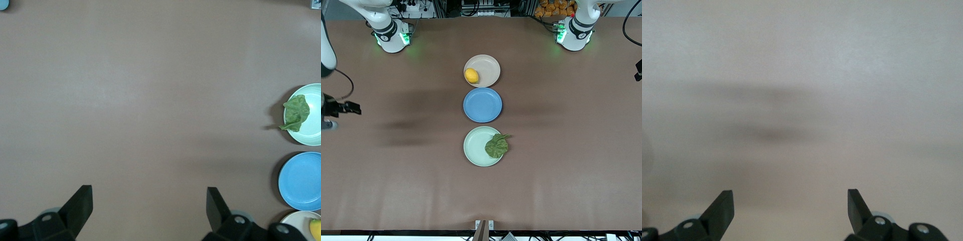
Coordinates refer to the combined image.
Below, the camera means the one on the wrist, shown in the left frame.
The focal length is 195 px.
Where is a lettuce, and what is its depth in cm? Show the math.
Pixel: (297, 113)
Opposite edges: (292, 130), (298, 95)
Apparent size = √((298 − 292)² + (130 − 95)²) = 36 px
Actual size ≈ 11.3 cm
Depth = focal length × actual size ÷ apparent size = 195 × 11.3 ÷ 36 = 61.2 cm
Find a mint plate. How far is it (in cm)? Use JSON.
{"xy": [313, 130], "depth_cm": 63.1}
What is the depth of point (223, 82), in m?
0.624
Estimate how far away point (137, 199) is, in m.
0.652
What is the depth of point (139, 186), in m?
0.649
